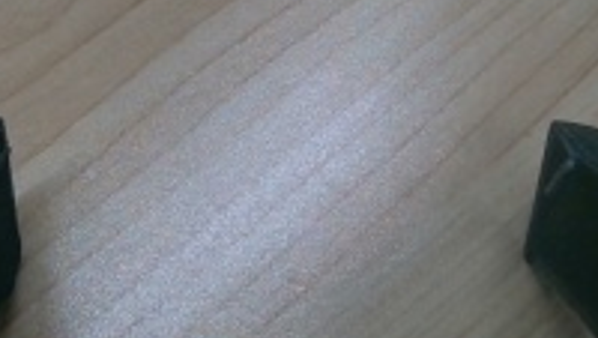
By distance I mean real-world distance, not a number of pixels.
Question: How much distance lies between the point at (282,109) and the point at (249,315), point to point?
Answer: Around 37mm

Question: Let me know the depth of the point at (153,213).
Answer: Around 105mm

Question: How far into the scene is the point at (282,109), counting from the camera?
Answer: Around 116mm

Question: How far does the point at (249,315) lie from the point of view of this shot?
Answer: Around 101mm

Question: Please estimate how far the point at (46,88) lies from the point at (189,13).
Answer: Around 30mm

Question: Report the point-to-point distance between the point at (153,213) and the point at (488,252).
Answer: Around 55mm

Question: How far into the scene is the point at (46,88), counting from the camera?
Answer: Around 112mm

